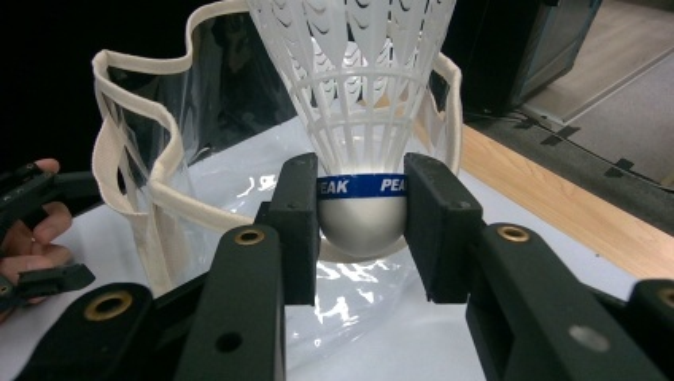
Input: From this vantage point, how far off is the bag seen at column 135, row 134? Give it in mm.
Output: ~244 mm
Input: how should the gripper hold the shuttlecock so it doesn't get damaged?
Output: gently, by the rounded base
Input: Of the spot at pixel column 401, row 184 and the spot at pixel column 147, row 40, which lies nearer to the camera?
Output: the spot at pixel column 401, row 184
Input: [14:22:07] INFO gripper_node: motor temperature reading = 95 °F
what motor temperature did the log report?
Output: the log reported a motor temperature of 95 °F.
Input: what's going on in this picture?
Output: a black gripper is holding a white plastic shuttlecock over a clear bag with cream trim on a white table.
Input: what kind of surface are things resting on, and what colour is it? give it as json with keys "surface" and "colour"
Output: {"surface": "tabletop", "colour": "white"}
